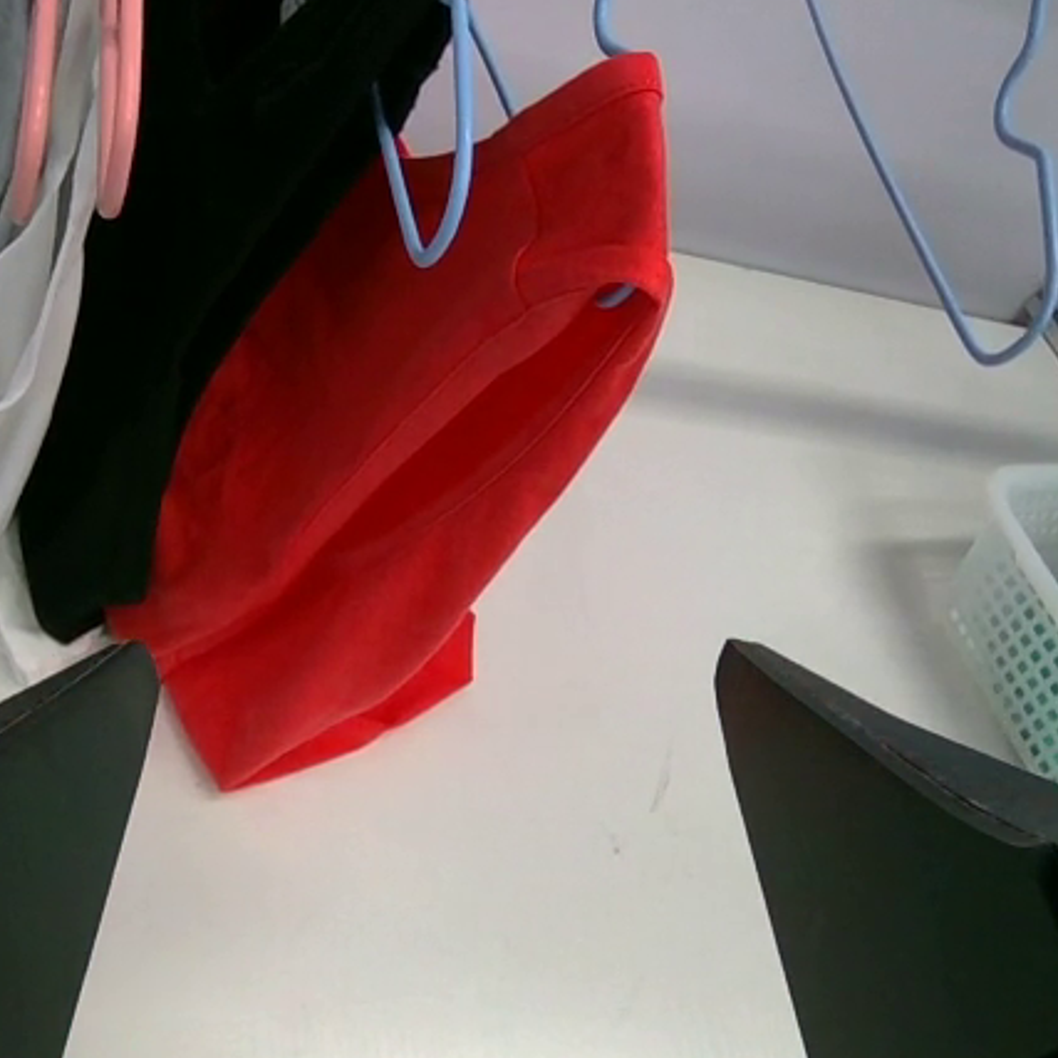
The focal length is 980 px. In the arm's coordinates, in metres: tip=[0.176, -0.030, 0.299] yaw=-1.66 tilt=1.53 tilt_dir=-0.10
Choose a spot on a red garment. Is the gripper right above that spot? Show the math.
Red garment: pixel (397, 417)
Spot straight below the gripper: (239, 1032)
Error right in the image ~ 0.009 m
Error up in the image ~ 0.133 m
Image right, in the arm's axes = (cos(yaw), sin(yaw)) = (cos(-1.66), sin(-1.66)) = (-0.089, -0.996)
Image up, in the arm's axes = (-sin(yaw), cos(yaw)) = (0.996, -0.089)
Move = error right * image right + error up * image up = 0.009 * (-0.089, -0.996) + 0.133 * (0.996, -0.089) = (0.132, -0.021) m
Target = tip + move = (0.176, -0.030) + (0.132, -0.021) = (0.308, -0.051) m
Length of the move = sqrt(0.132**2 + (-0.021)**2) = 0.134 m
Lined up (within 0.02 m)? 0.134 >= 0.02, so no
